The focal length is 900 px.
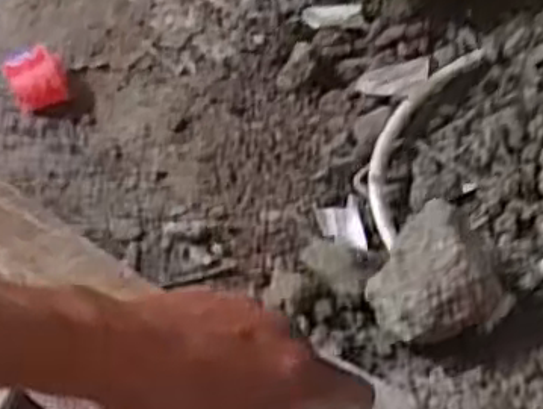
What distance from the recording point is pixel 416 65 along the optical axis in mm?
702

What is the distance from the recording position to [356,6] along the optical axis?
78.3cm

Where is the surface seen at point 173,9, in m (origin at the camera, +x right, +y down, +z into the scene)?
(-0.087, -0.171, 0.791)

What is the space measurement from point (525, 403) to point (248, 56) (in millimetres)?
371

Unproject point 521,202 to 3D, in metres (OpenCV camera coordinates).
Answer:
(0.173, -0.001, 0.642)

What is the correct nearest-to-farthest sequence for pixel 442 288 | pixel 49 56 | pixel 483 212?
1. pixel 442 288
2. pixel 483 212
3. pixel 49 56

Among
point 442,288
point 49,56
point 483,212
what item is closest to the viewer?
point 442,288

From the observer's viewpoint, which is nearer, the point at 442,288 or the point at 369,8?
the point at 442,288

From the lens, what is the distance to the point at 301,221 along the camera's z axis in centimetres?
65.7

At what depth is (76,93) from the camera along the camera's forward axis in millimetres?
741

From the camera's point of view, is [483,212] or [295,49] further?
[295,49]

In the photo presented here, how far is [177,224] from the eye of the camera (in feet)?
2.117

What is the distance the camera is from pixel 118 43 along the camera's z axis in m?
0.778

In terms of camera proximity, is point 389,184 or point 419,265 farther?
point 389,184

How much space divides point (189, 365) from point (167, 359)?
0.010 metres

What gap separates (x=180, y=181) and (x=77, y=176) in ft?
0.269

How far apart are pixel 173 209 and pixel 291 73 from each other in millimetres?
168

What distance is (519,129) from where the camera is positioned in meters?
0.674

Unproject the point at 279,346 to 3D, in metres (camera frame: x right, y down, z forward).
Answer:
(0.003, 0.060, 0.378)

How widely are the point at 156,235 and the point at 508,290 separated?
244 millimetres

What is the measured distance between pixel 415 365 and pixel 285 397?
22.5 centimetres

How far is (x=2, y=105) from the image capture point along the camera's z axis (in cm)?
73.0

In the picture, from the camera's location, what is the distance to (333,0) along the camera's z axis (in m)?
0.798
